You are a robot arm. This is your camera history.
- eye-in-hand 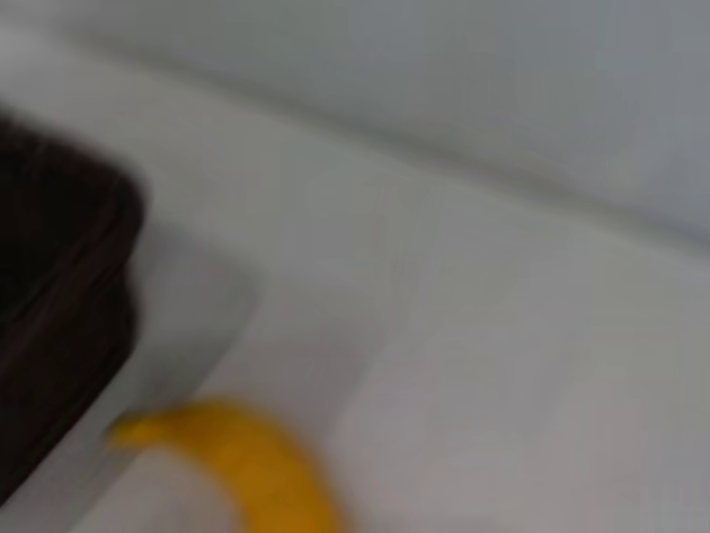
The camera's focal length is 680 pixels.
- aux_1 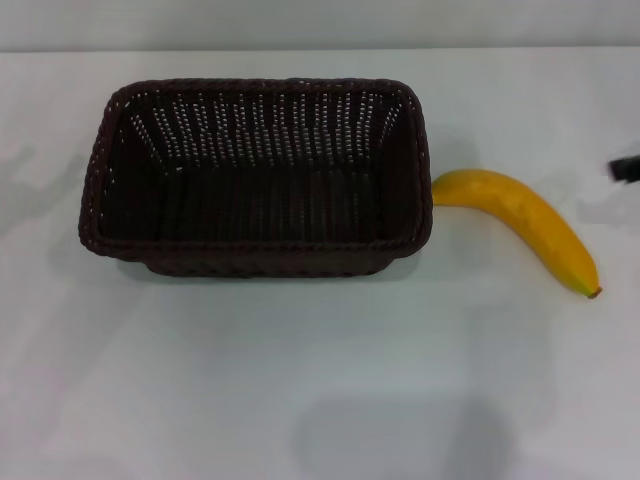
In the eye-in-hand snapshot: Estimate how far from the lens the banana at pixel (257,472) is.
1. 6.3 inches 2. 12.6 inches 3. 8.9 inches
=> 2
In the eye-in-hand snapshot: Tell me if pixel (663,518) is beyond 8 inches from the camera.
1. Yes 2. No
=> 1
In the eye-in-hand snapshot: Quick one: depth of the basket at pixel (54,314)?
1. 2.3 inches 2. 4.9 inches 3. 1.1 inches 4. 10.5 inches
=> 4
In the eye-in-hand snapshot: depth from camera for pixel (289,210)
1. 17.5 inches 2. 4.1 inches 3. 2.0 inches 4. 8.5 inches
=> 1
